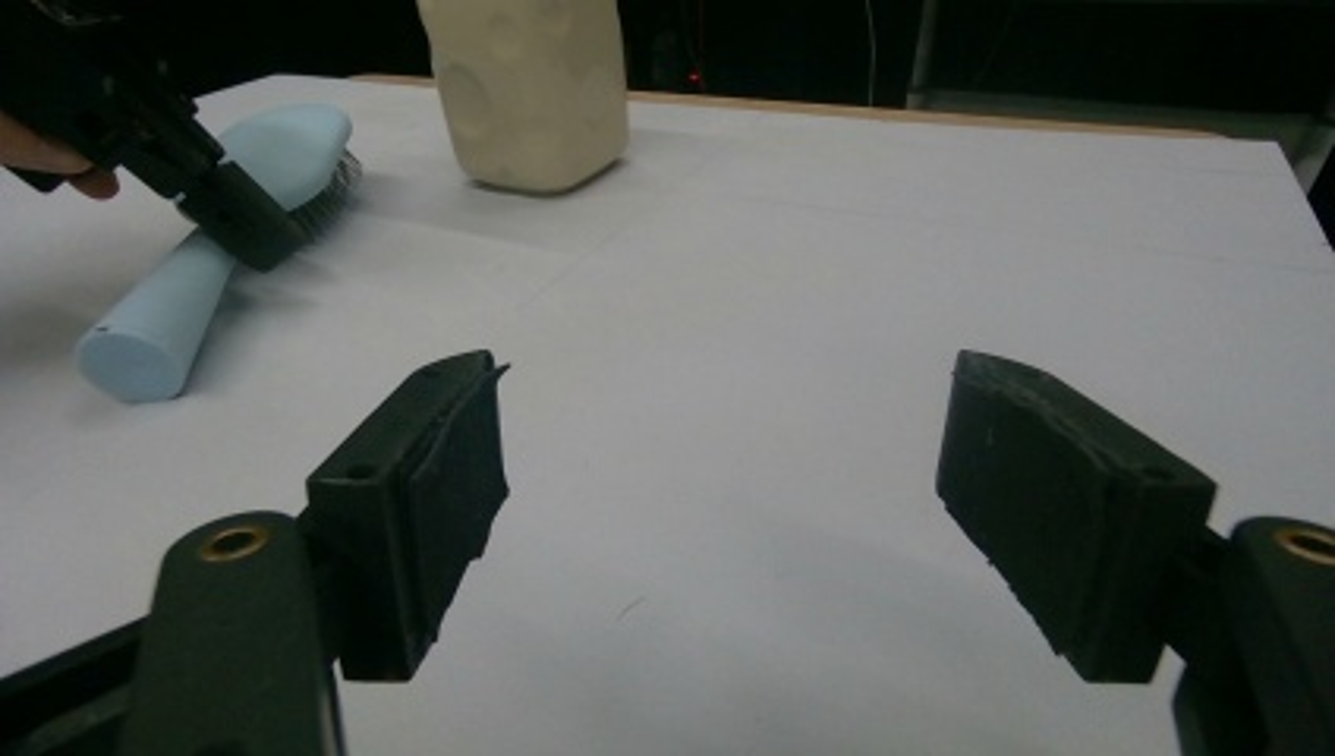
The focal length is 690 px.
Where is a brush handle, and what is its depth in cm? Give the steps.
Pixel: (136, 351)
Edge pixels: (132, 290), (197, 355)
Apparent size = sqrt((197 - 132)^2 + (355 - 290)^2) = 92 px
Real size: about 3.2 cm
Distance = focal length * real size / apparent size = 690 * 3.2 / 92 = 24.0 cm
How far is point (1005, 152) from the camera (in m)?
0.378
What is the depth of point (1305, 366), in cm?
21.2
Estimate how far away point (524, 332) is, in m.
0.255
